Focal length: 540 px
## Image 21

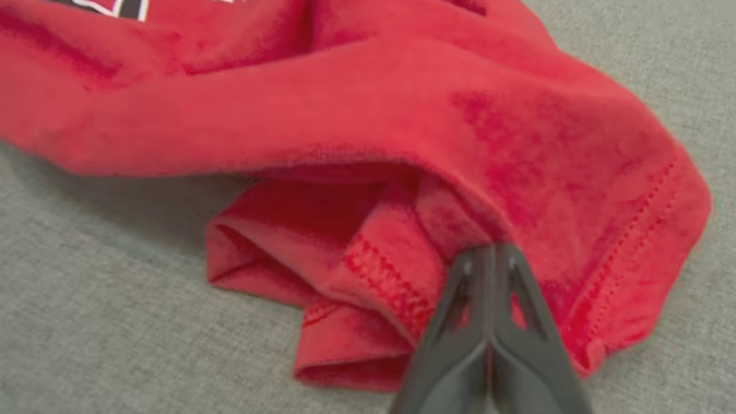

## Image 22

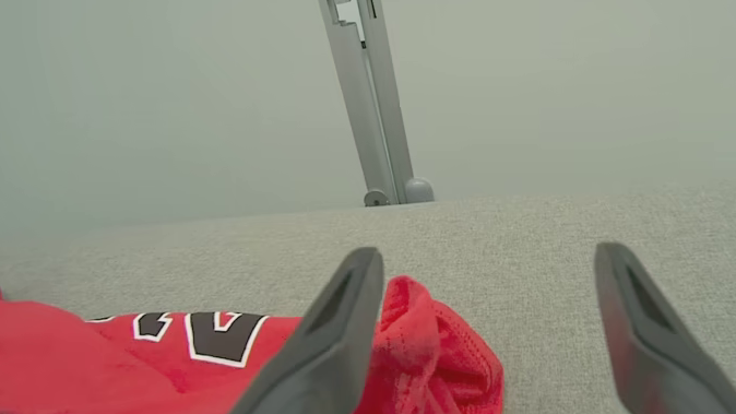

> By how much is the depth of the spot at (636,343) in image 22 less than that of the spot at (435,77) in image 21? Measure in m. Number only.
0.028
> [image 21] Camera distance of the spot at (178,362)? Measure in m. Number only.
0.144
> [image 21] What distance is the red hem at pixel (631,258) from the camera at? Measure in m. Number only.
0.121
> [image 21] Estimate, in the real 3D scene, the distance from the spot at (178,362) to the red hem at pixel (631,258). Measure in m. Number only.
0.115
